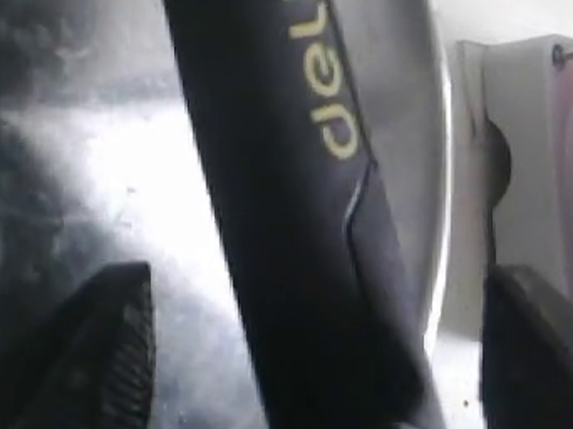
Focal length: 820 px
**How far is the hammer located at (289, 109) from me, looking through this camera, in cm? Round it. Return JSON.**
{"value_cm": 9}

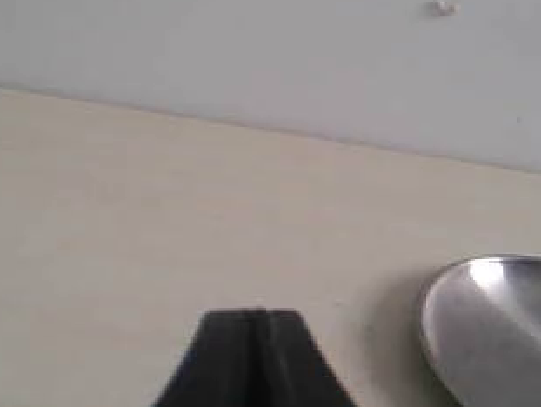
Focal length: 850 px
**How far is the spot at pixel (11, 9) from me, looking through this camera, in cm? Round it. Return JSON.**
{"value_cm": 65}

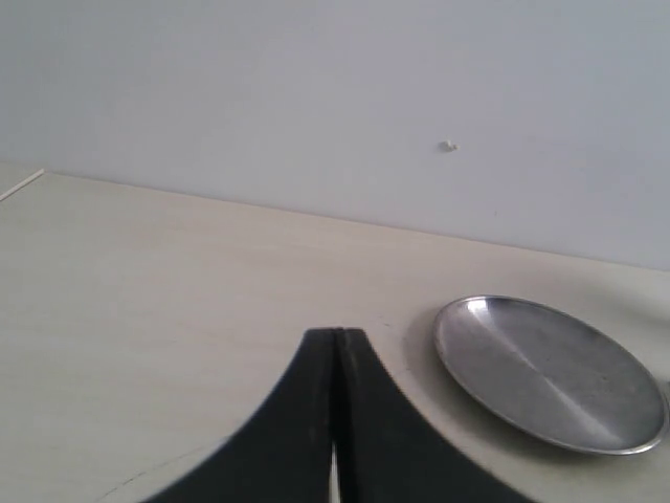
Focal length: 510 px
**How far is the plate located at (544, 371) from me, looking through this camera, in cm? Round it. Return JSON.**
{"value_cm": 48}

